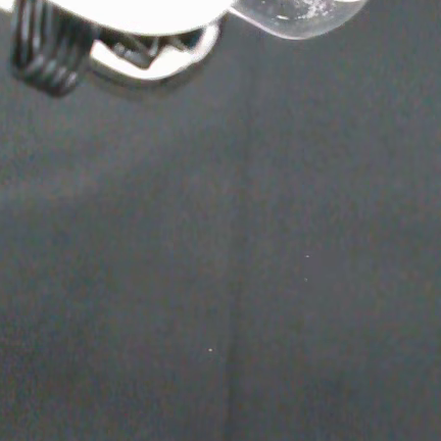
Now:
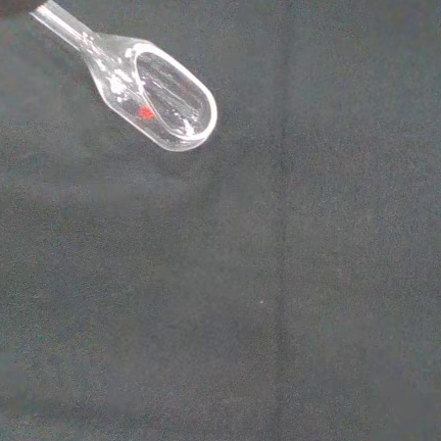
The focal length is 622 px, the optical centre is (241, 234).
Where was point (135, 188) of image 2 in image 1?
[55, 199]
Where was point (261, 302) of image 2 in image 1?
[208, 350]
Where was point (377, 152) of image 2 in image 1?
[355, 161]
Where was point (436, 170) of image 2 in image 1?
[421, 186]
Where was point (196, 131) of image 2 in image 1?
moved
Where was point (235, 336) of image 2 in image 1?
[172, 395]
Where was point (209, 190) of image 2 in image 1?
[151, 204]
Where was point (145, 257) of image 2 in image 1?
[63, 292]
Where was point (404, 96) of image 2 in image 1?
[391, 93]
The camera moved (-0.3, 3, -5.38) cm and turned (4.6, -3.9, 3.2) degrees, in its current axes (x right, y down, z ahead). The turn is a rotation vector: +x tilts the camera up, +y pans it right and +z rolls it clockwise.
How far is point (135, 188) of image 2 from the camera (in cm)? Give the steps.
In image 1: (55, 199)
Lens distortion: small
Without the rotation = (55, 199) rotated by (-4.6, 3.9, -3.2) degrees = (100, 258)
Shift in y = 258 − 188 = 70 px
Pixels from centre = 258 − 234 = 24 px
Depth = (focal length × move down − pixels from centre × move ahead) ÷ shift = (622 × 3 − 24 × (-5.38)) ÷ 70 = (1866 − (-129.12)) ÷ 70 = 1995.12 ÷ 70 = 28.5 cm
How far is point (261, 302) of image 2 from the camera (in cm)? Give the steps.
In image 1: (208, 350)
Lens distortion: small
Without the rotation = (208, 350) rotated by (-4.6, 3.9, -3.2) degrees = (258, 403)
Shift in y = 403 − 302 = 101 px
Pixels from centre = 403 − 234 = 169 px
Depth = (focal length × move down − pixels from centre × move ahead) ÷ shift = (622 × 3 − 169 × (-5.38)) ÷ 101 = (1866 − (-909.22)) ÷ 101 = 2775.22 ÷ 101 = 27.5 cm
